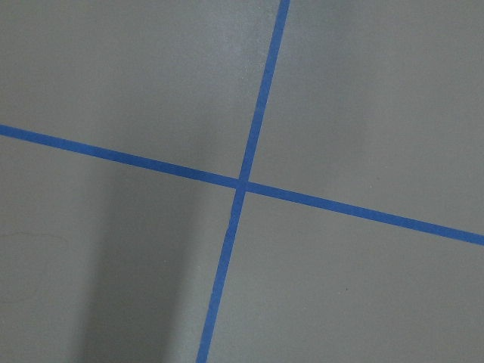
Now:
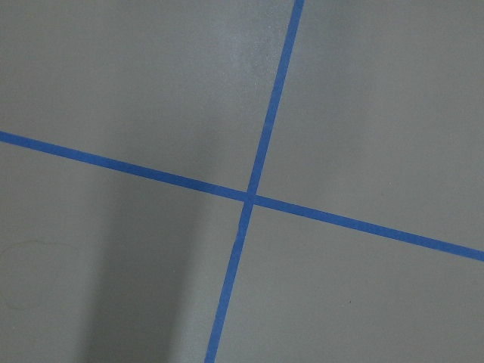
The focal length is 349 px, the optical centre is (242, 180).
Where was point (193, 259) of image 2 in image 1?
[185, 249]
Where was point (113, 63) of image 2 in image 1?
[99, 49]
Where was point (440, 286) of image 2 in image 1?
[439, 272]
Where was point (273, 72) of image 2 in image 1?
[264, 54]
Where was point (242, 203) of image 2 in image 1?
[234, 190]
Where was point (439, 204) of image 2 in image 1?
[437, 188]
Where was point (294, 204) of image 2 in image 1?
[288, 190]
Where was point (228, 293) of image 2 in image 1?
[221, 283]
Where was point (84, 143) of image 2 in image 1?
[70, 131]
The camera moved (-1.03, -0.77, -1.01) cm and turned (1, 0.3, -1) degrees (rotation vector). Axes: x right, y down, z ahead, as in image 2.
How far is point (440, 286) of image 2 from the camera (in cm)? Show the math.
In image 1: (439, 272)
Lens distortion: small
Corrected for the turn = (439, 272) rotated by (-1, -0.3, 1) degrees = (436, 282)
Parallax in x = 436 − 440 = -4 px, too small to triangulate
Depth ≈ 36.6 cm
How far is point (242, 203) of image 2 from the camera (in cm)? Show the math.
In image 1: (234, 190)
Lens distortion: small
Corrected for the turn = (234, 190) rotated by (-1, -0.3, 1) degrees = (232, 196)
Parallax in x = 232 − 242 = -10 px
Pixels from centre = 232 − 242 = -10 px
Depth = (focal length × move right − pixels from centre × move ahead) / parallax = (349 × (-1.03) − (-10) × (-1.01)) / (-10) = (-359.47 − 10.1) / (-10) = -369.57 / (-10) = 37.0 cm
